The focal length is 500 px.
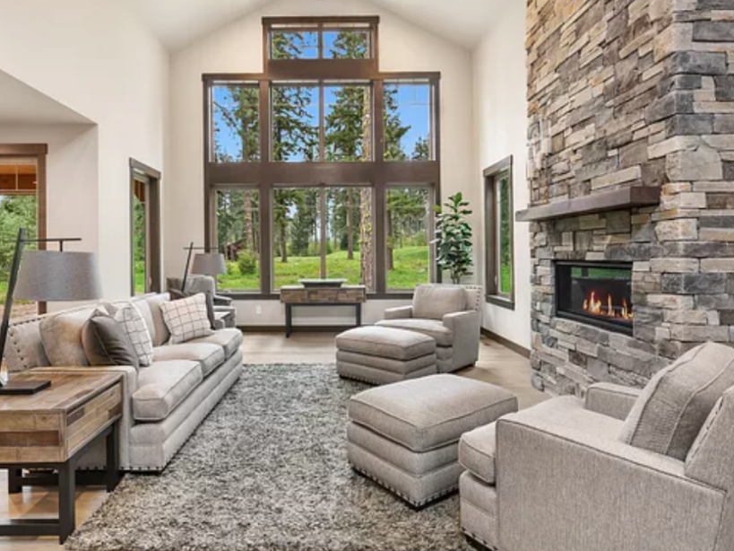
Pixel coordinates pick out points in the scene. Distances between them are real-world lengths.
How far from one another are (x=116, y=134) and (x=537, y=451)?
558 centimetres

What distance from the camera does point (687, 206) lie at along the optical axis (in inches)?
106

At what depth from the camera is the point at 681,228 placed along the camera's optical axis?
8.91 ft

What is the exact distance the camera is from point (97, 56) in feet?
16.7

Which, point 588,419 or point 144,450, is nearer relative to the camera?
point 588,419

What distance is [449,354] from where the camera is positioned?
499 centimetres

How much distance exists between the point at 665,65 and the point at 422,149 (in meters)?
5.17

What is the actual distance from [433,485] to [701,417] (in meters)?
1.22

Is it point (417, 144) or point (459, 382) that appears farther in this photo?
point (417, 144)

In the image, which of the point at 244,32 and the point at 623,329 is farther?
the point at 244,32

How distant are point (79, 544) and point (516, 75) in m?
5.93

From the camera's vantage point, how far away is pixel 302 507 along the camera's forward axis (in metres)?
2.39

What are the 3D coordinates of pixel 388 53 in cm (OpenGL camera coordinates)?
(33, 345, -766)

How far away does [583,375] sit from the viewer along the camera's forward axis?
376 cm

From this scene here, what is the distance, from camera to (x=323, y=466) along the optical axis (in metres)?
2.86

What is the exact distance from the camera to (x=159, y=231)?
285 inches

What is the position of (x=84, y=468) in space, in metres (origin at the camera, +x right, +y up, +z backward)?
(-1.54, -1.06, -2.73)

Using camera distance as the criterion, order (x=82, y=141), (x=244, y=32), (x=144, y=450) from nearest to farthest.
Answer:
(x=144, y=450), (x=82, y=141), (x=244, y=32)

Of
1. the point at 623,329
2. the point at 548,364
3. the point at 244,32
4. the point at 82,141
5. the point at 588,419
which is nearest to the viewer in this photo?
the point at 588,419

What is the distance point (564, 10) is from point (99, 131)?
15.1ft

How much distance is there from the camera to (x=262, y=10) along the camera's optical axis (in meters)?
7.57

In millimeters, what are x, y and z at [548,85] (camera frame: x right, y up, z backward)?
(1568, 1642, -4270)

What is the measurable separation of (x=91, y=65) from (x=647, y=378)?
5.59 meters
